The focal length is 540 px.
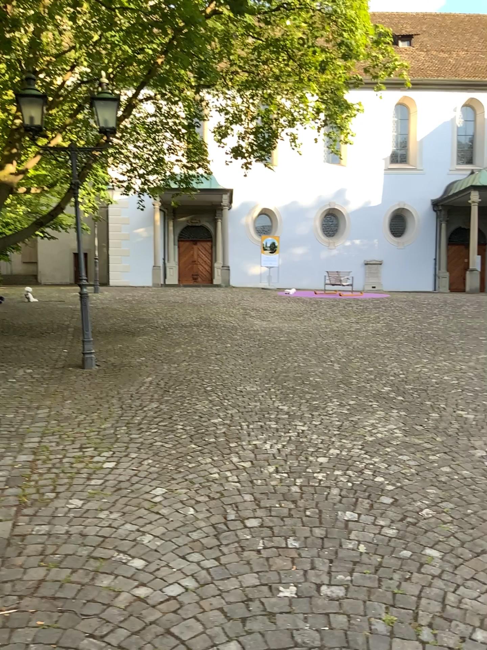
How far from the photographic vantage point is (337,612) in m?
2.08

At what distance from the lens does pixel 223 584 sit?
2266mm

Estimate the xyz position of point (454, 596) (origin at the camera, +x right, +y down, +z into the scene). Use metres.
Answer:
(0.85, 1.11, 2.16)

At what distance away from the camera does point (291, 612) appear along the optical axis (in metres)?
2.09

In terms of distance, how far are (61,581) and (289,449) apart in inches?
75.9

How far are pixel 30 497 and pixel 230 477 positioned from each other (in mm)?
1180

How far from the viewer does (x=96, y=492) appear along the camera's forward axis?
3.18 meters

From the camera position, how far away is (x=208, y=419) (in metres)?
4.65

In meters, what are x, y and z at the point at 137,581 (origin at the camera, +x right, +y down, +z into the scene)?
(-0.45, 1.11, 2.29)

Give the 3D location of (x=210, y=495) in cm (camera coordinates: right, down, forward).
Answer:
(-18, 102, 312)

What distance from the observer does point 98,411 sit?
4914 mm

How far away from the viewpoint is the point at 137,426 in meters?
4.47

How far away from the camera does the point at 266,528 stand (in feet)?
8.95

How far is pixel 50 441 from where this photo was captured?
4098mm
